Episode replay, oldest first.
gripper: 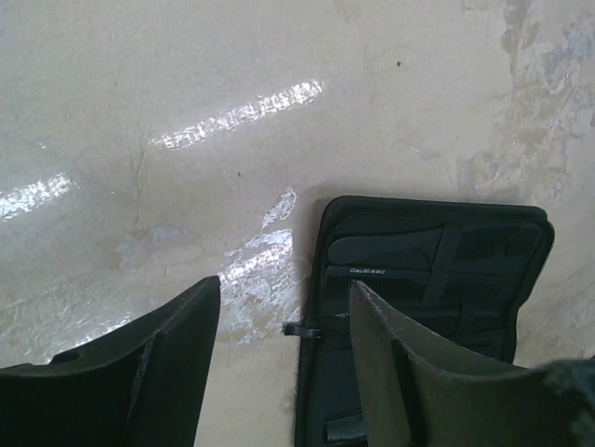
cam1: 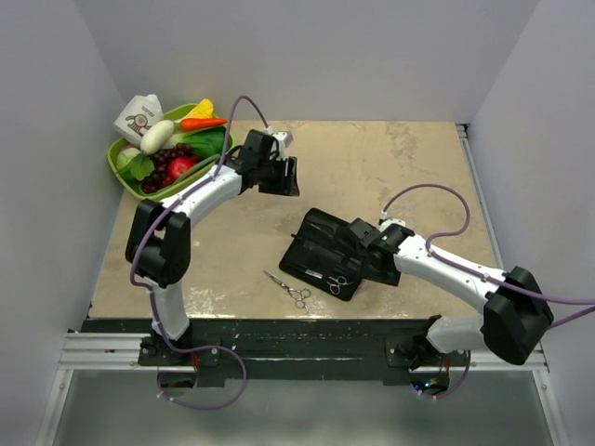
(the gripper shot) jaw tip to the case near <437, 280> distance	19 cm.
